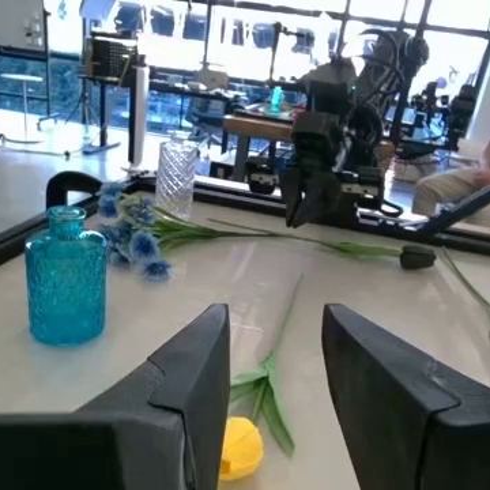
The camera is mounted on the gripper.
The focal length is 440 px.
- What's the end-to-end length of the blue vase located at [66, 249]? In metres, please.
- close to 0.114 metres
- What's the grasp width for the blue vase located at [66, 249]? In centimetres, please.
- My estimate is 5.9 centimetres.
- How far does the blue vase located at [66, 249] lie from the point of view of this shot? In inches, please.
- Somewhere near 13.5 inches.
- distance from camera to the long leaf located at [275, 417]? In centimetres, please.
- About 31.3 centimetres.
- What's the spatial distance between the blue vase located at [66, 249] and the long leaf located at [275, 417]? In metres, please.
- The distance is about 0.202 metres.
